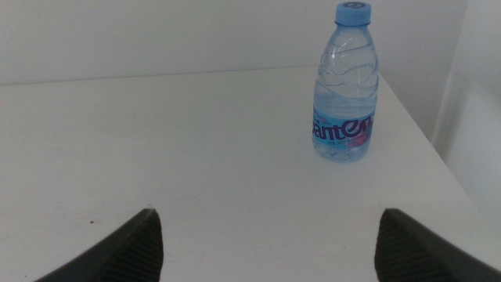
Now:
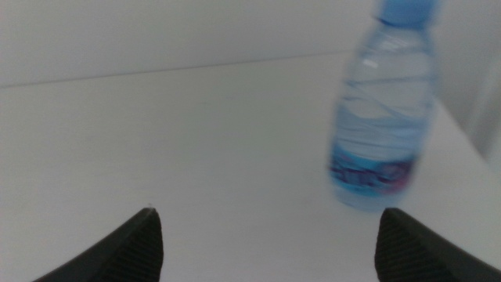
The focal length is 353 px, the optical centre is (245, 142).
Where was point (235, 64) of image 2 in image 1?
[243, 72]
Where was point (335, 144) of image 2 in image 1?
[314, 111]
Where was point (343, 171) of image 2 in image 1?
[320, 130]
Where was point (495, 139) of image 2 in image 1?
[454, 135]
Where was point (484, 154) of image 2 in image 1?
[447, 149]
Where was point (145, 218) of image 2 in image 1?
on the gripper
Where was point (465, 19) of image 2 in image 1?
[423, 39]
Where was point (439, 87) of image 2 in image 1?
[407, 94]
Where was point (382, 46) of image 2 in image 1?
[342, 41]
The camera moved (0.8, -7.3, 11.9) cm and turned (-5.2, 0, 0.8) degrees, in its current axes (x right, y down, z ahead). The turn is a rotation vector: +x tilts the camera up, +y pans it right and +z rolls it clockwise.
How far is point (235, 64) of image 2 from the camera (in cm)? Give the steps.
In image 1: (243, 72)
Lens distortion: small
Without the rotation = (243, 72) rotated by (5.2, 0, -0.8) degrees = (242, 38)
Parallax in y = 38 - 64 = -26 px
Pixels from centre = 38 - 142 = -104 px
Depth = (focal length × move down - pixels from centre × move ahead) / parallax = (353 × (-7.3) - (-104) × 11.9) / (-26) = (-2576.9 - (-1237.6)) / (-26) = -1339.3 / (-26) = 51.5 cm
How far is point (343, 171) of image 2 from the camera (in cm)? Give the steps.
In image 1: (320, 130)
Lens distortion: small
Without the rotation = (320, 130) rotated by (5.2, 0, -0.8) degrees = (320, 97)
Parallax in y = 97 - 171 = -74 px
Pixels from centre = 97 - 142 = -45 px
Depth = (focal length × move down - pixels from centre × move ahead) / parallax = (353 × (-7.3) - (-45) × 11.9) / (-74) = (-2576.9 - (-535.5)) / (-74) = -2041.4 / (-74) = 27.6 cm
